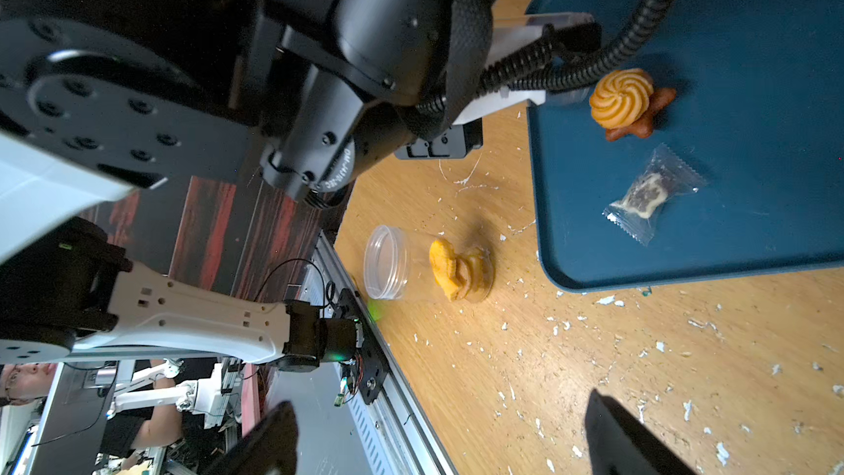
How far does the hand have to reach forward to get level with the brown star seen at 646,130, in centimeters? Reply in plain English. Answer: Something like 18.9 centimetres.
How far am I from the blue tray seen at 776,39, measured at the fingertips, in centimeters? Reply in plain English. Answer: It measures 29.0 centimetres.
Is the yellow swirl seen at 621,95 less than 14 centimetres away from the gripper tips or not? Reply YES or NO. Answer: NO
Lateral shift needed to align the end effector with the brown star seen at 646,130, in centimeters? Reply in plain English. Answer: 15.4 centimetres to the right, more or less.
In the end effector frame, what up/down move lines me up with the brown star seen at 646,130, in centimeters? Reply in plain English. Answer: The brown star seen at 646,130 is 4.0 centimetres up.
